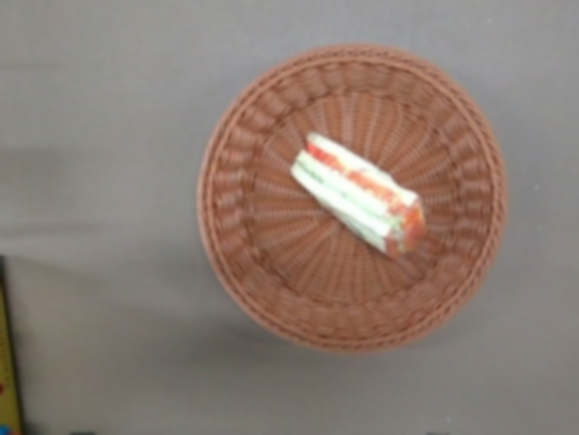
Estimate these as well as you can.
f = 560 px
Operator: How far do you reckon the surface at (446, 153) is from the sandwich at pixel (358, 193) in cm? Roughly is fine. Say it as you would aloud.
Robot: thirteen centimetres
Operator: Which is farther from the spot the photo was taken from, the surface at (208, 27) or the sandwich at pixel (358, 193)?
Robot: the surface at (208, 27)
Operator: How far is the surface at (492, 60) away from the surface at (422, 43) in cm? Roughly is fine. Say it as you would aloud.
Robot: seven centimetres
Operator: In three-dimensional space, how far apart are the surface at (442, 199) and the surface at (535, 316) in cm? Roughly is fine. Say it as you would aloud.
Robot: seventeen centimetres
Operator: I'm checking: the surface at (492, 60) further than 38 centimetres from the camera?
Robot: yes
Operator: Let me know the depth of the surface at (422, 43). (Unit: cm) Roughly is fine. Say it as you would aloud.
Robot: fifty-six centimetres
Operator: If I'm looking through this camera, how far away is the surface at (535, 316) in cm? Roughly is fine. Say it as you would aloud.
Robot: fifty-nine centimetres
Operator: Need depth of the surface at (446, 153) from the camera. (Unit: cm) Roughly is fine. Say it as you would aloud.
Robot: fifty-five centimetres
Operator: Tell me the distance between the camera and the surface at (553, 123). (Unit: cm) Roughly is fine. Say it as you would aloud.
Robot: fifty-six centimetres
